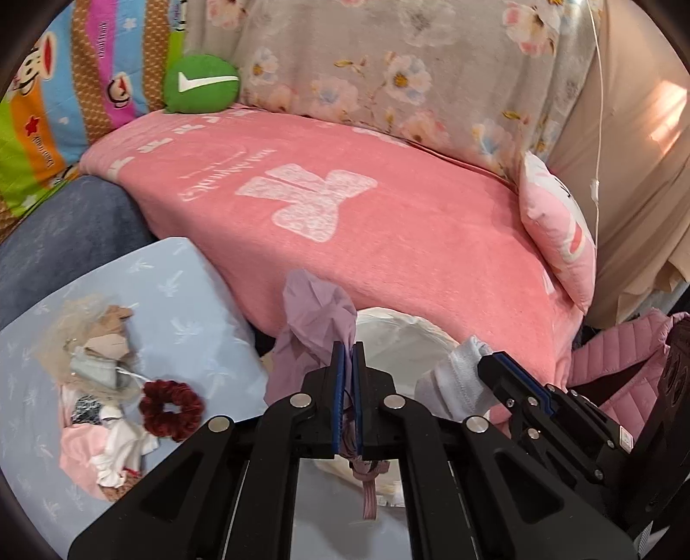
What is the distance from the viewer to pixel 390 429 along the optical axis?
7.0 cm

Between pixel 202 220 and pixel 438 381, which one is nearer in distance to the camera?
pixel 438 381

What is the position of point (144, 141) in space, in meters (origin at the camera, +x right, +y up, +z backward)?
(-0.662, 0.451, -0.566)

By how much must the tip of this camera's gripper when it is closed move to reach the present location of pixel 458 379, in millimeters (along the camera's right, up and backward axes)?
(72, -30, -28)

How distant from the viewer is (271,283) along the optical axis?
1.421ft

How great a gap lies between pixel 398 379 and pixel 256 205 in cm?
40.4

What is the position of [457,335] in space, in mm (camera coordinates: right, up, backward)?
(155, -79, -360)

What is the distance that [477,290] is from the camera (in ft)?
1.339

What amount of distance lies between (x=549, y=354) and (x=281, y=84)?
1.178 metres

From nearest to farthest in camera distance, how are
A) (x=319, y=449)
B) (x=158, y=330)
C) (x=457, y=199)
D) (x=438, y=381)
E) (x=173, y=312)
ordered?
(x=319, y=449), (x=438, y=381), (x=158, y=330), (x=173, y=312), (x=457, y=199)

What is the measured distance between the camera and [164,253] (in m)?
0.378

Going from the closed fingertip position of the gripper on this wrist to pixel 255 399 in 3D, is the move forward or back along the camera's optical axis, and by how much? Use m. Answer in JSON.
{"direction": "forward", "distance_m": 0.138}

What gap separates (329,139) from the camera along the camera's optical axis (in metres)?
0.713

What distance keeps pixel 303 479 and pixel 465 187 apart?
0.755 meters

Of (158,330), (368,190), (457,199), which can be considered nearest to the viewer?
(158,330)

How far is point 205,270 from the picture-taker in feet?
1.264

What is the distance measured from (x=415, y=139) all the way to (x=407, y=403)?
0.935 meters

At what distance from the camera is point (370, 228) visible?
45.6 centimetres

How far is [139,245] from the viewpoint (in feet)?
1.970

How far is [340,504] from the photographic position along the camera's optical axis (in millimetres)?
205

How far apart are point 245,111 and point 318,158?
0.597 meters

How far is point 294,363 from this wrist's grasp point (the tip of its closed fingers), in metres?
0.044

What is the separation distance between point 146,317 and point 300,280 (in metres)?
0.282

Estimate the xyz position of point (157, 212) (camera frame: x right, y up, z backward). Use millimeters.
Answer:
(-437, 157, -466)

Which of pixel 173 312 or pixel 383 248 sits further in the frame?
pixel 383 248

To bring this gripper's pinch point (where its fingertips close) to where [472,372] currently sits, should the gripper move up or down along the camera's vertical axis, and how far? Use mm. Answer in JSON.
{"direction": "down", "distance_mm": 26}

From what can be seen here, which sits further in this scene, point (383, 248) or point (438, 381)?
point (383, 248)
